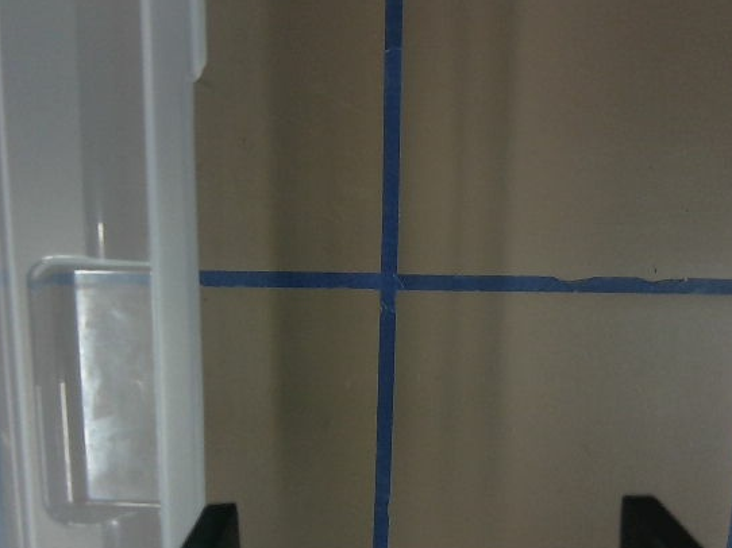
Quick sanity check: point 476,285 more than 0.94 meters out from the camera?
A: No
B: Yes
A
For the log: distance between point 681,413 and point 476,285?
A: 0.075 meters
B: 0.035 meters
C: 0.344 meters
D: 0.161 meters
D
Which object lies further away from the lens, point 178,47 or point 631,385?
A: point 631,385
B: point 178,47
A
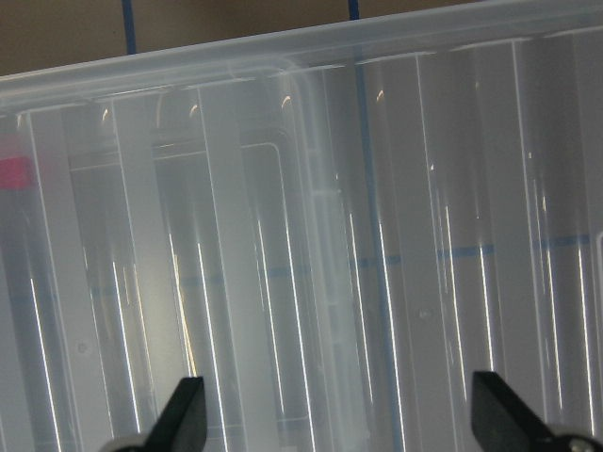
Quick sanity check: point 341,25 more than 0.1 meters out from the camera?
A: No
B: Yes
B
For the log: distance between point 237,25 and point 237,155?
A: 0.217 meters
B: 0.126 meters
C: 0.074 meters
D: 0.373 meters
A
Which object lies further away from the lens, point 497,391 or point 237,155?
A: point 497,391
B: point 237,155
B
